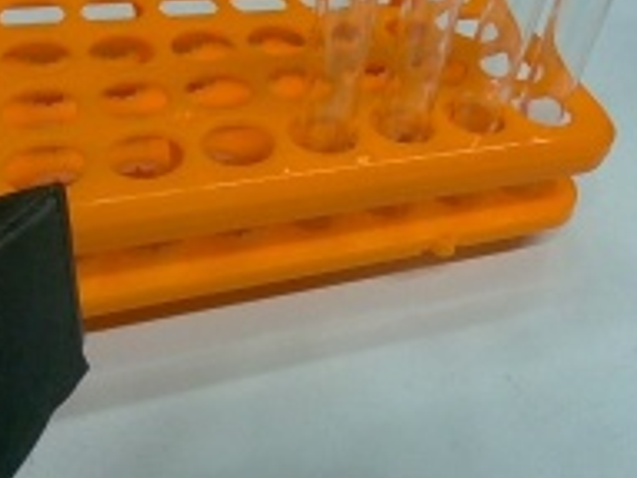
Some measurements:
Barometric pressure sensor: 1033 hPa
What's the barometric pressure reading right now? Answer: The pressure reads 1033 hPa.
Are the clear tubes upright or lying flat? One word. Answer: Upright
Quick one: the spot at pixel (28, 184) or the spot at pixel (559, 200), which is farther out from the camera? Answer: Farther: the spot at pixel (559, 200)
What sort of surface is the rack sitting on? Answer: A plain, pale whitish surface
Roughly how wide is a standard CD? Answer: A standard CD is about 12 cm across.
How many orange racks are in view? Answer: There is one orange rack.
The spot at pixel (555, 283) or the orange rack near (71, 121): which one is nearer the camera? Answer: Going with the orange rack near (71, 121).
